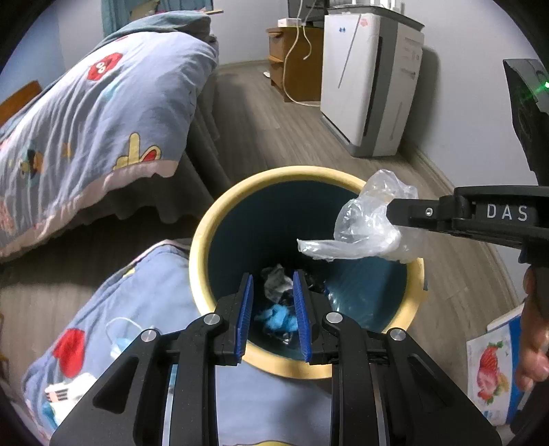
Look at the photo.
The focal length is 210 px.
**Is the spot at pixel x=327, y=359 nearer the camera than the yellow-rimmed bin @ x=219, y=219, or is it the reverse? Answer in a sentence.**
The nearer one is the spot at pixel x=327, y=359.

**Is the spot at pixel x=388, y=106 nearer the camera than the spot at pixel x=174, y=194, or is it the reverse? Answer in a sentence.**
The nearer one is the spot at pixel x=174, y=194.

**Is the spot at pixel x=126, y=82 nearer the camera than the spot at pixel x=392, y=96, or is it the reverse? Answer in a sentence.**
The nearer one is the spot at pixel x=126, y=82.

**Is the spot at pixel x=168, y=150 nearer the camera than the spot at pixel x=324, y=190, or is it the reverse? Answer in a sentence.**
The nearer one is the spot at pixel x=168, y=150.

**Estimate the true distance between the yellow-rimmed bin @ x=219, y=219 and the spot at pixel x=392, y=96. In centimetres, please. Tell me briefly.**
About 71.1 cm, straight-line.

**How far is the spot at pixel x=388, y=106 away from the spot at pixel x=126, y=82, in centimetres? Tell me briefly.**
Somewhere around 75.4 cm.

